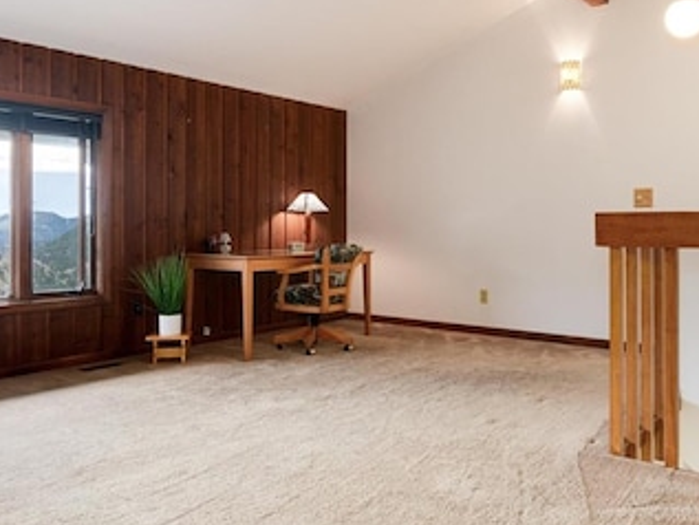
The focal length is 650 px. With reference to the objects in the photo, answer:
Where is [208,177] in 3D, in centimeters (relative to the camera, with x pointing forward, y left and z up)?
(531, 115, 70)

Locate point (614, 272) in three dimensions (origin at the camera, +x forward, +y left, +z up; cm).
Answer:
(267, -111, -4)

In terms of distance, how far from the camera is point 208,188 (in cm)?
531

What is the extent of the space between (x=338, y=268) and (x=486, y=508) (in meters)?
2.92

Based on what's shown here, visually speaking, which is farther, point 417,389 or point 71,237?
point 71,237

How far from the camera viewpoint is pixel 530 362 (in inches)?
174

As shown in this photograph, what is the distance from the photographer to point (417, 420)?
10.3ft

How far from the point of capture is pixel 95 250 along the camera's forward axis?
15.3 ft

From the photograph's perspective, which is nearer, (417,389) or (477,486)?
(477,486)

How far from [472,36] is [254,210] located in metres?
2.44

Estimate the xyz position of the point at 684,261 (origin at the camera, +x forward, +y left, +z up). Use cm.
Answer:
(344, -182, 1)

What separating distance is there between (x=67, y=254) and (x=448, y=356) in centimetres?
280

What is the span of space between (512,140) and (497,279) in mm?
1178

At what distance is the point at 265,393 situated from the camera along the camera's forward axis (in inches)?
145

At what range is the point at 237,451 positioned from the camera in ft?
8.98

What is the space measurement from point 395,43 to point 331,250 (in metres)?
1.88

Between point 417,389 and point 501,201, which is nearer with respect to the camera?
point 417,389

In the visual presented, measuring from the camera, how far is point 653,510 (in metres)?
2.09

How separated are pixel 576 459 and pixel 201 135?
385 centimetres

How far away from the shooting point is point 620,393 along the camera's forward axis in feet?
8.64

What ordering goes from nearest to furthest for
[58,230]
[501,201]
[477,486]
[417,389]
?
[477,486] < [417,389] < [58,230] < [501,201]

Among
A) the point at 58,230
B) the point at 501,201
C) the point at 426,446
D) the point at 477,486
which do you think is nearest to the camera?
the point at 477,486

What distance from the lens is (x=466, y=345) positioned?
5096 mm
